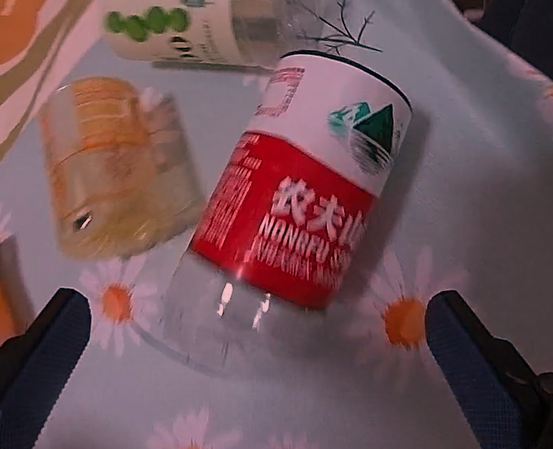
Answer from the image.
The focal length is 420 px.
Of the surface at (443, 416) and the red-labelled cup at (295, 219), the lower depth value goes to the red-labelled cup at (295, 219).
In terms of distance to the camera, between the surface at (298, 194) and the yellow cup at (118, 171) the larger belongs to the yellow cup at (118, 171).
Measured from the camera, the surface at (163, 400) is 212 mm away.
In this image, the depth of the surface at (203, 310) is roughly 152 mm.
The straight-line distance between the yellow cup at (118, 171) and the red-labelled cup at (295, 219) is 89 mm.
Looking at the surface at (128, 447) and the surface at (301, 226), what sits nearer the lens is the surface at (301, 226).
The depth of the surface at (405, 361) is 180 mm.
